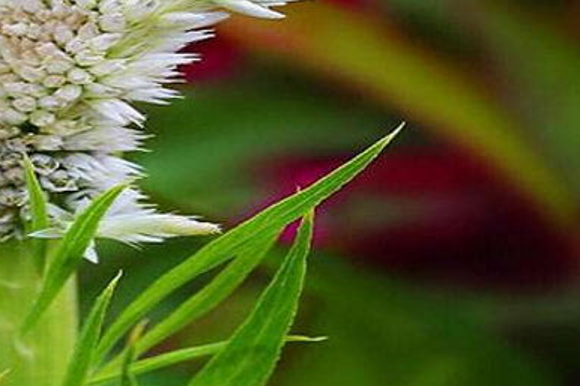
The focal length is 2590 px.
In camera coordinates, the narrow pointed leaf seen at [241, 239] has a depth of 310 mm.
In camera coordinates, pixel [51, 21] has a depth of 310 mm.
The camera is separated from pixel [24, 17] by 310 mm.
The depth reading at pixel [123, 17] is 309 mm.
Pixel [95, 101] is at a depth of 311 mm.
